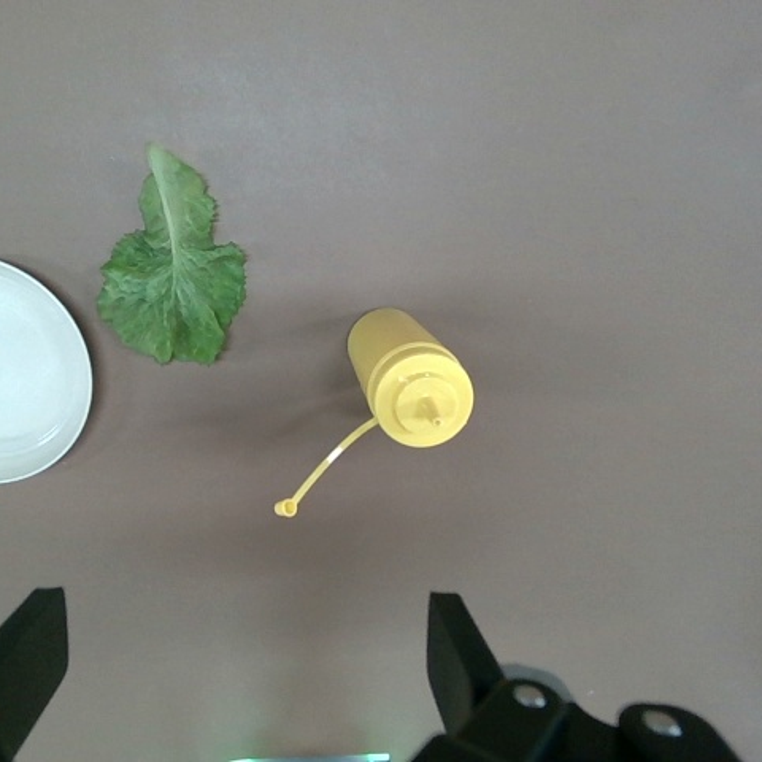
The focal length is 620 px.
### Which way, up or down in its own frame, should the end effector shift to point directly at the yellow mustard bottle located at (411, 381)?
Up.

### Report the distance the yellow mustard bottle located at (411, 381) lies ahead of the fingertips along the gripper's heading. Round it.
~0.21 metres.

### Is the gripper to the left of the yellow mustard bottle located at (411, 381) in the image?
Yes.

